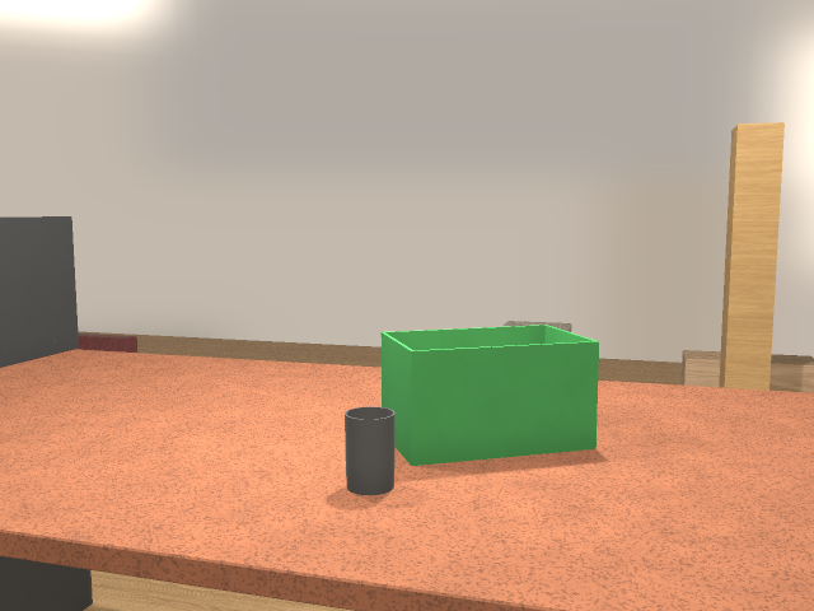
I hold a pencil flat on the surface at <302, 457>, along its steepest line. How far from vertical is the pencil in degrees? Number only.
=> 90
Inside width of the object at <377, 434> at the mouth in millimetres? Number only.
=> 57
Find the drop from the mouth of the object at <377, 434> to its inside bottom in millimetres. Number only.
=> 84
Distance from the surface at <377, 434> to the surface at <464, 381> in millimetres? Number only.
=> 173
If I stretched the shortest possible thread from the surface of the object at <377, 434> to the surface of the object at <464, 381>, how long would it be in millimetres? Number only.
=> 62
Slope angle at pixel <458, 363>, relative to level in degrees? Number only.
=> 90
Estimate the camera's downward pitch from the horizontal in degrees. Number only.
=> 7
